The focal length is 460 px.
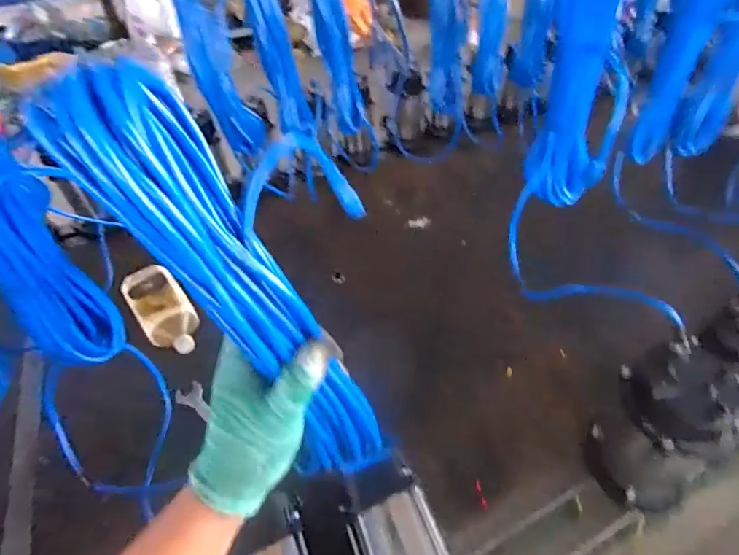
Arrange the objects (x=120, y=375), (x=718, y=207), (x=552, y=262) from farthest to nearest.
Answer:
1. (x=552, y=262)
2. (x=120, y=375)
3. (x=718, y=207)

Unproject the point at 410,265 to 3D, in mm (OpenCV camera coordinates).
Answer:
(100, -31, 1056)

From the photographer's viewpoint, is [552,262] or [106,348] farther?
[552,262]

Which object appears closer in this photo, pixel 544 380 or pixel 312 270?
pixel 544 380

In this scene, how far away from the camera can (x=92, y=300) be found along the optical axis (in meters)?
0.527

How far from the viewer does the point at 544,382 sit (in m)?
0.792

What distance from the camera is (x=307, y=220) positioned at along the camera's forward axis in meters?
1.043

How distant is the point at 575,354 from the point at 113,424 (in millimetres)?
984

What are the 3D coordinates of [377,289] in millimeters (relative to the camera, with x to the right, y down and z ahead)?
(22, 24, 1034)

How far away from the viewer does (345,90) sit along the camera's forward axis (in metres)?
0.790

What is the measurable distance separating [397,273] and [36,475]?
0.705m

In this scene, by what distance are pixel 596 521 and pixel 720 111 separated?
67.8cm

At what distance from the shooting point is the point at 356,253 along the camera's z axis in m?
1.056

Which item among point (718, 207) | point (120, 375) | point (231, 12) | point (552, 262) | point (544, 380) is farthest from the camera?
point (552, 262)

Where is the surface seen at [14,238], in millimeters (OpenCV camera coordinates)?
(-315, -38, 438)

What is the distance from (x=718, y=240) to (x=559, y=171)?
0.428 meters

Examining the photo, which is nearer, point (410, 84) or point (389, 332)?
point (389, 332)

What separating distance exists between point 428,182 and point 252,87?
0.505 metres

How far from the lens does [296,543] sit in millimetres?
592

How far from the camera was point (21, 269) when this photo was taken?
0.462 metres

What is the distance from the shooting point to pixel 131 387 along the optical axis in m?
1.105

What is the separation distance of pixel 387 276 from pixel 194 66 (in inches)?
22.13

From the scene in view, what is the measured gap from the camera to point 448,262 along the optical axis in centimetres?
103.5
